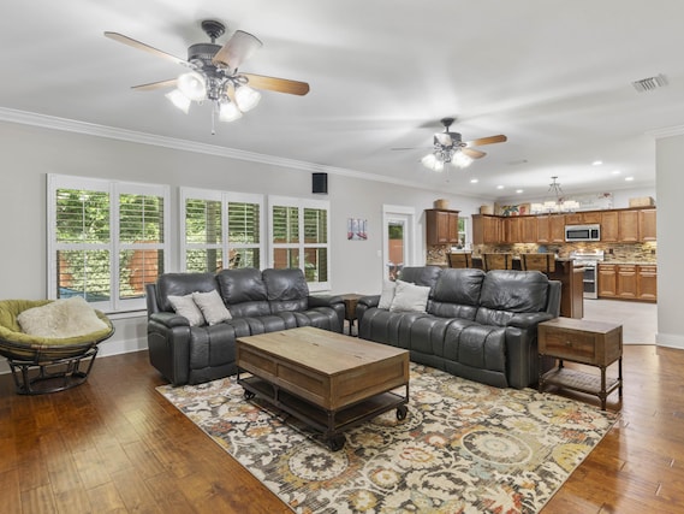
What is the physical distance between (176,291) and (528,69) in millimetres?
3898

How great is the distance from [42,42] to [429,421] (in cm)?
376

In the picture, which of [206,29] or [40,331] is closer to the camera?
[206,29]

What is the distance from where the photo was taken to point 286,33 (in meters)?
2.59

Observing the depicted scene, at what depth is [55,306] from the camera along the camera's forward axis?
12.7 ft

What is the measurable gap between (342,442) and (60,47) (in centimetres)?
329

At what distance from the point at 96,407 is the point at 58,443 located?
1.96 feet

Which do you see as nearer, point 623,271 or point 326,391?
point 326,391

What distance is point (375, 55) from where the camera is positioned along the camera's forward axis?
113 inches

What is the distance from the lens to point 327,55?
9.46 ft

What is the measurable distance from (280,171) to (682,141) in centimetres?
524

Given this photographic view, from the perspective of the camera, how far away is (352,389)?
252 centimetres

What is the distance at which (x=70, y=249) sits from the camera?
4357 millimetres

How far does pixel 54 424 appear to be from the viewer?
285 centimetres

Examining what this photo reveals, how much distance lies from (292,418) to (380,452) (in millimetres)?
769

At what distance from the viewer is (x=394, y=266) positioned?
795 cm

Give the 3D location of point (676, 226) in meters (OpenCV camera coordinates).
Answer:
(4.04, -0.36, 4.69)

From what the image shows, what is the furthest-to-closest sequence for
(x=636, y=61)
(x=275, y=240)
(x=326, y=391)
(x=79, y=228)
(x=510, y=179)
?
(x=510, y=179)
(x=275, y=240)
(x=79, y=228)
(x=636, y=61)
(x=326, y=391)

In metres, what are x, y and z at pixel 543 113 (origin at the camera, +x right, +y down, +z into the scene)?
(2.14, -1.51, 4.11)

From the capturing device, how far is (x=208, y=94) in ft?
8.99

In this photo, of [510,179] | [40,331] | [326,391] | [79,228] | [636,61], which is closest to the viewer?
[326,391]

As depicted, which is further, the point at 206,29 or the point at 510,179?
the point at 510,179

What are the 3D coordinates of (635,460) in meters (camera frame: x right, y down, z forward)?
(1.70, 1.18, 2.25)
